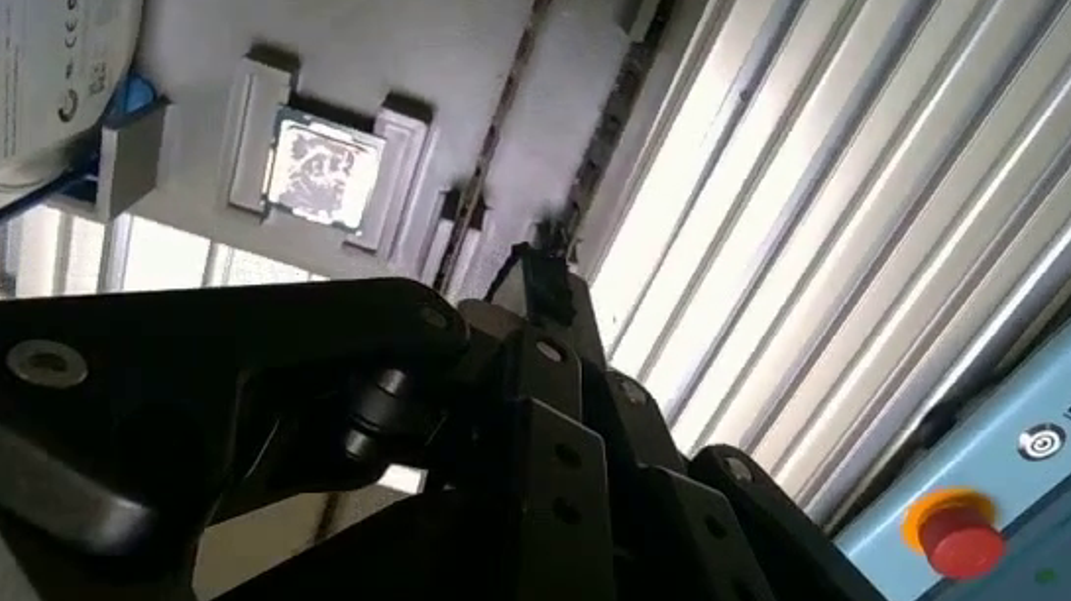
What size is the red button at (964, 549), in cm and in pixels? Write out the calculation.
Actual span ≈ 3.1 cm
Endpoints: (934, 514), (986, 573)
Apparent span = sqrt((986 - 934)^2 + (573 - 514)^2) = 79 px
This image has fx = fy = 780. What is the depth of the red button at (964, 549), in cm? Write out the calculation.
Depth = focal length * actual span / apparent span = 780 * 3.1 / 79 = 30.6 cm
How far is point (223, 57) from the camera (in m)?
0.259
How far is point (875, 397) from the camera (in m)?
0.333
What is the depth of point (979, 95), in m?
0.268
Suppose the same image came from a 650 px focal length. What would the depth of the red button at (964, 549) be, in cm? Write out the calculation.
Depth = focal length * actual span / apparent span = 650 * 3.1 / 79 = 25.5 cm
